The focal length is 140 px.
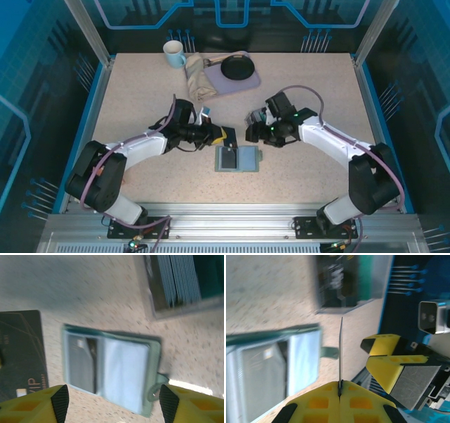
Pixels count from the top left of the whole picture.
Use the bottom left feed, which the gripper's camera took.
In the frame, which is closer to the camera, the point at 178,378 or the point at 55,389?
the point at 55,389

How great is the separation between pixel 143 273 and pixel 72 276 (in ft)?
0.347

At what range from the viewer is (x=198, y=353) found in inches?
5.62

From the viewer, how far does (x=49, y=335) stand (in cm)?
25.3

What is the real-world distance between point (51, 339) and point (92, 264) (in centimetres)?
14.7

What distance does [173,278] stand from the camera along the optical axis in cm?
13.7

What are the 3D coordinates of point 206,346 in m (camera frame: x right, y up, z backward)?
(0.096, -0.007, -0.138)

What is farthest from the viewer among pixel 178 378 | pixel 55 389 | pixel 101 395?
pixel 101 395

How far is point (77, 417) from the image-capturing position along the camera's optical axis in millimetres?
261

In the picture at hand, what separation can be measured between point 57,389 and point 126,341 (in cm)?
10.8

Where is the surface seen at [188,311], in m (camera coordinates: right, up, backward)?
(0.078, 0.028, -0.140)

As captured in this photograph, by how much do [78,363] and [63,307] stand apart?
9.3 cm

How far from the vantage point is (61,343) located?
241 millimetres

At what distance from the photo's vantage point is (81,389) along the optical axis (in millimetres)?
217

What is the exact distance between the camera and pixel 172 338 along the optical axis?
152mm

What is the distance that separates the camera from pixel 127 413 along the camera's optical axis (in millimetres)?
203

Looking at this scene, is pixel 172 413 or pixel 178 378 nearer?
pixel 172 413
